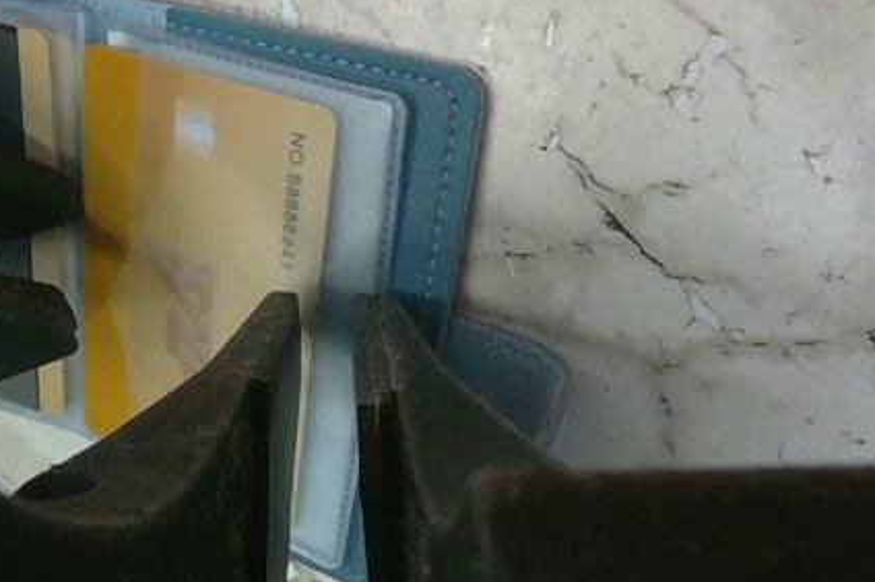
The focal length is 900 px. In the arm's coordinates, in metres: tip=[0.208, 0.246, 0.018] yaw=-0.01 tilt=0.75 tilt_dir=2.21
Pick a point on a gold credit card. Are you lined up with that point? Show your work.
Gold credit card: at (203, 151)
Spot straight below the gripper: (347, 298)
Offset right in the image ≈ -0.028 m
Offset up in the image ≈ 0.023 m
Image right, in the arm's axes = (cos(yaw), sin(yaw)) = (cos(-0.01), sin(-0.01)) = (1.000, -0.010)
Image up, in the arm's axes = (-sin(yaw), cos(yaw)) = (0.010, 1.000)
Move = offset right · image right + offset up · image up = -0.028 · (1.000, -0.010) + 0.023 · (0.010, 1.000) = (-0.028, 0.023) m
Goal = tip + move = (0.208, 0.246) + (-0.028, 0.023) = (0.180, 0.269) m
Length of the move = √((-0.028)² + 0.023²) = 0.036 m
Lined up (within 0.02 m)? 0.036 ≥ 0.02, so no
